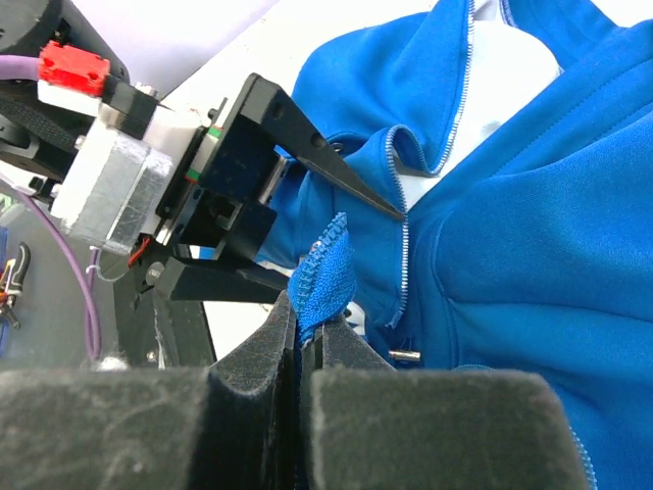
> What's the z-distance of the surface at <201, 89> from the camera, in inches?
Approx. 24.2 in.
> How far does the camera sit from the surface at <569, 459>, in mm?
Approx. 29 mm.
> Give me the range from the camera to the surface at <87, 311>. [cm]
Approx. 52.3 cm.
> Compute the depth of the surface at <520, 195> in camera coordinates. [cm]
Approx. 19.0 cm.
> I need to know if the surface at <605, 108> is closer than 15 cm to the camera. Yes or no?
No.
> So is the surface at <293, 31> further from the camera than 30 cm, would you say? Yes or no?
Yes.
